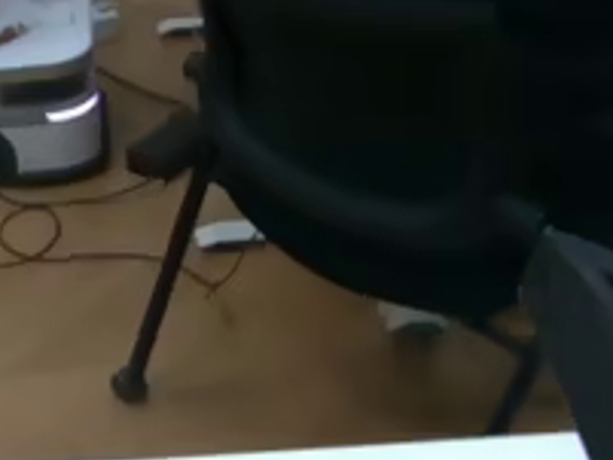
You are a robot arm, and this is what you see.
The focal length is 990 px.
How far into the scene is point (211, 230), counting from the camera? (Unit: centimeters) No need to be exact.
Roughly 193 centimeters.
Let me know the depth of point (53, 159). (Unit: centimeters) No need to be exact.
Somewhere near 203 centimeters.
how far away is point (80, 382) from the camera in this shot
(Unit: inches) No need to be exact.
That's 63 inches.
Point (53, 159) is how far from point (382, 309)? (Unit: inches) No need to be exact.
~30 inches
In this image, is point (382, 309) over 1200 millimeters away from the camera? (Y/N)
Y
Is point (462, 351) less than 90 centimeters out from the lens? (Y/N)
N
